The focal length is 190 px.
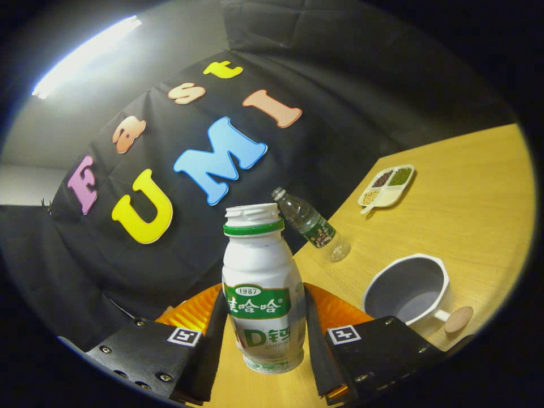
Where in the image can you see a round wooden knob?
(458, 319)

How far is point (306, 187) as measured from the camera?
27.73 inches

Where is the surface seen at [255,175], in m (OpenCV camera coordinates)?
(-0.060, -0.122, 0.691)

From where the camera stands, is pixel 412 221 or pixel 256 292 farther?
pixel 412 221

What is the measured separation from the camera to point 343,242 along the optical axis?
0.352 meters

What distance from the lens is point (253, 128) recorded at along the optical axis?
0.707 meters

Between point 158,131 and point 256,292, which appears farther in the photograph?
point 158,131

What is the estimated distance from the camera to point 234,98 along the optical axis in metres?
0.711

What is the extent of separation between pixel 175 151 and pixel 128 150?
289mm

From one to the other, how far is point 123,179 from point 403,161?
1.114m

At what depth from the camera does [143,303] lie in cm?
59.5

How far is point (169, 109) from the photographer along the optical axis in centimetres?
69.0

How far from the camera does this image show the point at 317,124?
2.366ft

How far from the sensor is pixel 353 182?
717 mm

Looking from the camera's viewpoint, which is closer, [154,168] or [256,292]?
[256,292]

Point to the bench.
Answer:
[467, 186]

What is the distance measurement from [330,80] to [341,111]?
192 millimetres

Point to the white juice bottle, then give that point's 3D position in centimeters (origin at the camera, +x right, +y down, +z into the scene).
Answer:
[262, 294], at (-0.5, 5.9, 9.4)

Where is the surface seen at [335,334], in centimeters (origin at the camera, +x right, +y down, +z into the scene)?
(2.9, 6.5, 5.9)

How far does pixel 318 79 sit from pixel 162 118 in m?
0.758
